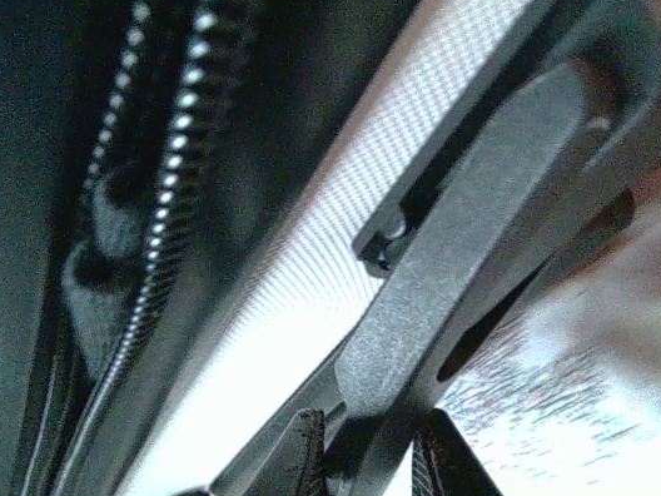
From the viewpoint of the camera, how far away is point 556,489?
11.2cm

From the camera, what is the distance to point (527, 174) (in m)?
0.067

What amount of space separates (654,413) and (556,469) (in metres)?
0.029

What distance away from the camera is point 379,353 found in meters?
0.083

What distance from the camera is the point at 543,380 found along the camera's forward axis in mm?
118

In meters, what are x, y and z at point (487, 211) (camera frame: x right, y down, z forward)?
(0.023, -0.005, 0.072)

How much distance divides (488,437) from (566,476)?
2.4 centimetres

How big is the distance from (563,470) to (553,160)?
8.4 cm

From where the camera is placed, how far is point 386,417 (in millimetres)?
80

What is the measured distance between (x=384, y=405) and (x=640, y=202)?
7.1 cm

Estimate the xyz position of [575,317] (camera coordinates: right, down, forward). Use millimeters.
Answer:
(58, 17, 112)

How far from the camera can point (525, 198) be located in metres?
0.068

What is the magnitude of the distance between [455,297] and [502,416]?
70 millimetres

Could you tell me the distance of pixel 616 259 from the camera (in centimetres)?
10.5

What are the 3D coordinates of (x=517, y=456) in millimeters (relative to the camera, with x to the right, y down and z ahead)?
(49, 55, 122)

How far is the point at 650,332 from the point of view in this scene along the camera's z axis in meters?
0.097

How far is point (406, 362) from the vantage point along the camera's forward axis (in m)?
0.080
